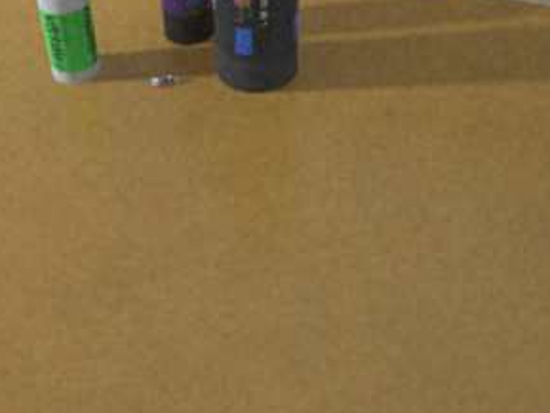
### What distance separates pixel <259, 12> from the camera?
About 85.4 cm.

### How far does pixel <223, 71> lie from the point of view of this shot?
About 92.6 cm.

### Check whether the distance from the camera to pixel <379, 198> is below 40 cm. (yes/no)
No.

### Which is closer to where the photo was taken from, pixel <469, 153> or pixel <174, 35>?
Pixel <469, 153>.

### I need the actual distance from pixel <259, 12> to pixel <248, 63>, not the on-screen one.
About 6.4 cm.

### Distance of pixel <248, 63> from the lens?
About 89.9 cm.

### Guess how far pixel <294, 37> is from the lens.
About 90.4 cm.

